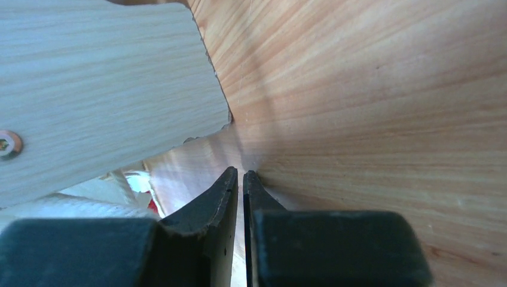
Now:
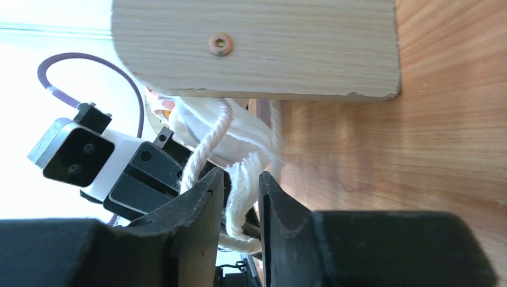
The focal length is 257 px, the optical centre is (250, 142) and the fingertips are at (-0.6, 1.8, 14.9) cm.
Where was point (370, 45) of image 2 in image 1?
[190, 83]
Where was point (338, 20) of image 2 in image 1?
[147, 68]
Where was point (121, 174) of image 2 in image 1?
out of view
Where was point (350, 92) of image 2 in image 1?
[186, 139]
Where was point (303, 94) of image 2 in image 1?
[136, 161]
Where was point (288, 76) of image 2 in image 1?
[112, 149]
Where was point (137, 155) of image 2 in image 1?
out of view
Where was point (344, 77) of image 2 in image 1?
[175, 126]
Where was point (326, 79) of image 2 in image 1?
[157, 135]
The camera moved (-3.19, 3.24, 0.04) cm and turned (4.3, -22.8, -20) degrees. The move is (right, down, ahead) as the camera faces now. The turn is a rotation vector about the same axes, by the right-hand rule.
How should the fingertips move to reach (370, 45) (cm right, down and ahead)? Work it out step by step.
Same point in image 1: (190, 83)
Lens distortion: small
Corrected for the turn = (190, 83) rotated by (-4.3, 22.8, 20) degrees = (312, 104)
Shift in y = 104 - 45 = 59 px
Pixels from centre = 104 - 142 = -38 px
Depth = (focal length · move down - pixels from centre · move ahead) / shift = (257 · 3.24 - (-38) · 0.04) / 59 = (832.68 - (-1.52)) / 59 = 834.2 / 59 = 14.1 cm
Right of the camera = (x - centre x) · depth / focal length = (370 - 250) · 14.1 / 257 = 6.6 cm
Down from the camera = (y - centre y) · depth / focal length = (45 - 142) · 14.1 / 257 = -5.3 cm
Offset = (right, down, depth) - fingertips = (6.6, -5.3, 14.1) - (-0.6, 1.8, 14.9) = (7.2, -7.1, -0.8) cm
Between the fingers? no
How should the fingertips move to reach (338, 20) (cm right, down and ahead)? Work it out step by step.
Same point in image 1: (147, 68)
Lens distortion: small
Corrected for the turn = (147, 68) rotated by (-4.3, 22.8, 20) degrees = (279, 80)
Shift in y = 80 - 20 = 60 px
Pixels from centre = 80 - 142 = -62 px
Depth = (focal length · move down - pixels from centre · move ahead) / shift = (257 · 3.24 - (-62) · 0.04) / 60 = (832.68 - (-2.48)) / 60 = 835.16 / 60 = 13.9 cm
Right of the camera = (x - centre x) · depth / focal length = (338 - 250) · 13.9 / 257 = 4.8 cm
Down from the camera = (y - centre y) · depth / focal length = (20 - 142) · 13.9 / 257 = -6.6 cm
Offset = (right, down, depth) - fingertips = (4.8, -6.6, 13.9) - (-0.6, 1.8, 14.9) = (5.4, -8.4, -1.0) cm
Between the fingers? no
